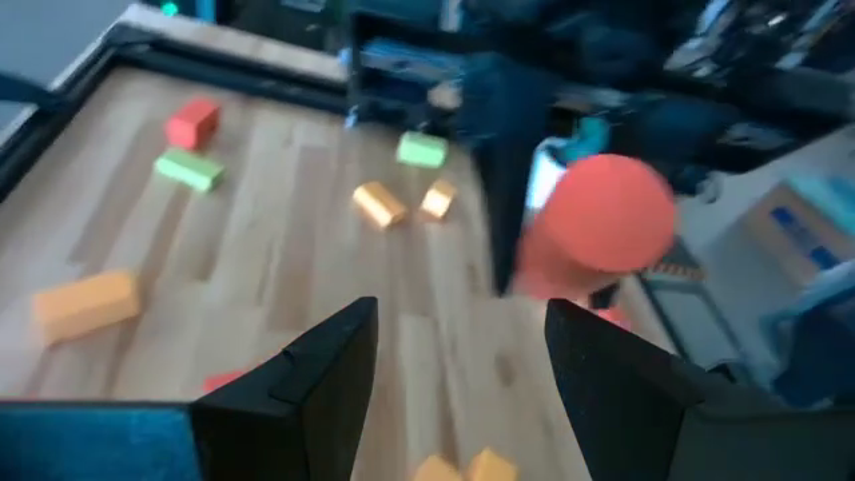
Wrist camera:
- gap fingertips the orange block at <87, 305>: 13.4 in
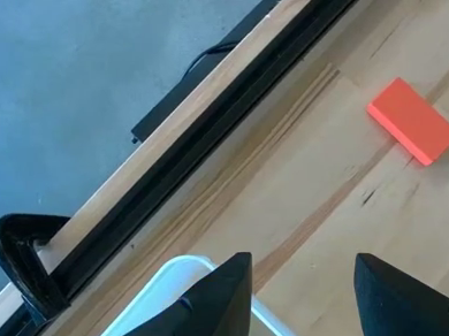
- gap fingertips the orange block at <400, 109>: 7.6 in
